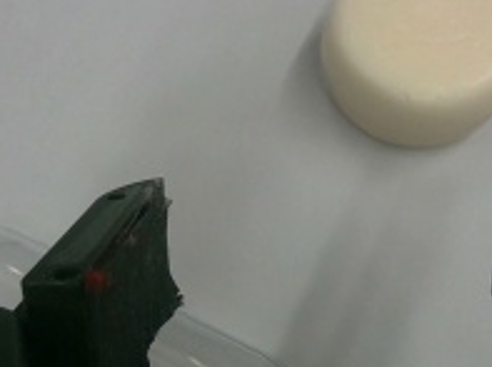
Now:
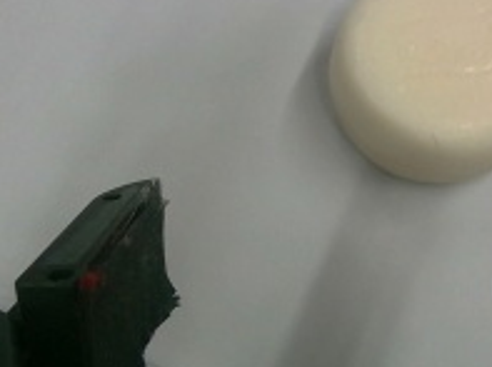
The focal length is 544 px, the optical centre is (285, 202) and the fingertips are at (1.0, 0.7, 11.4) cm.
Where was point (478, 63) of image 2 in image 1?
[449, 35]
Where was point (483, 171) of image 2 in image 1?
[456, 132]
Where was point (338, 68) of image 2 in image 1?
[328, 42]
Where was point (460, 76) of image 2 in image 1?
[433, 45]
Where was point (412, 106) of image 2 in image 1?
[391, 70]
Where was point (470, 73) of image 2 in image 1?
[442, 43]
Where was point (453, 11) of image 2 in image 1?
out of view
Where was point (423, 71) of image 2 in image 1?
[401, 40]
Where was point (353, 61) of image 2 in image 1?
[340, 32]
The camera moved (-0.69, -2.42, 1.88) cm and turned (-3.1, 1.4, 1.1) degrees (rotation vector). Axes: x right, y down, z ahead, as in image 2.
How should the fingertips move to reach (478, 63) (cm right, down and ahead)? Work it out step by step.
Same point in image 1: (449, 35)
Lens distortion: small
Corrected for the turn = (449, 35) rotated by (3.1, -1.4, -1.1) degrees = (434, 0)
Disparity in y = 0 − 63 = -63 px
Pixels from centre = 0 − 202 = -202 px
Depth = (focal length × move down − pixels from centre × move ahead) ÷ disparity = (544 × (-2.42) − (-202) × 1.88) ÷ (-63) = (-1316.48 − (-379.76)) ÷ (-63) = -936.72 ÷ (-63) = 14.9 cm
Right of the camera = (x − centre x) × depth ÷ focal length = (478 − 285) × 14.9 ÷ 544 = 5.3 cm
Down from the camera = (y − centre y) × depth ÷ focal length = (63 − 202) × 14.9 ÷ 544 = -3.8 cm
Offset = (right, down, depth) − fingertips = (5.3, -3.8, 14.9) − (1.0, 0.7, 11.4) = (4.3, -4.5, 3.5) cm
If I closed now, would that point be between the fingertips? no
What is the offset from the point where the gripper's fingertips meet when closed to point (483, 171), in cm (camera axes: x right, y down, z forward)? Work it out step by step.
Same point in image 1: (456, 132)
Lens distortion: small
Corrected for the turn = (456, 132) rotated by (3.1, -1.4, -1.1) degrees = (441, 99)
Disparity in y = 99 − 171 = -72 px
Pixels from centre = 99 − 202 = -103 px
Depth = (focal length × move down − pixels from centre × move ahead) ÷ disparity = (544 × (-2.42) − (-103) × 1.88) ÷ (-72) = (-1316.48 − (-193.64)) ÷ (-72) = -1122.84 ÷ (-72) = 15.6 cm
Right of the camera = (x − centre x) × depth ÷ focal length = (483 − 285) × 15.6 ÷ 544 = 5.7 cm
Down from the camera = (y − centre y) × depth ÷ focal length = (171 − 202) × 15.6 ÷ 544 = -0.9 cm
Offset = (right, down, depth) − fingertips = (5.7, -0.9, 15.6) − (1.0, 0.7, 11.4) = (4.7, -1.6, 4.2) cm
If I closed now, would that point be between the fingertips? no
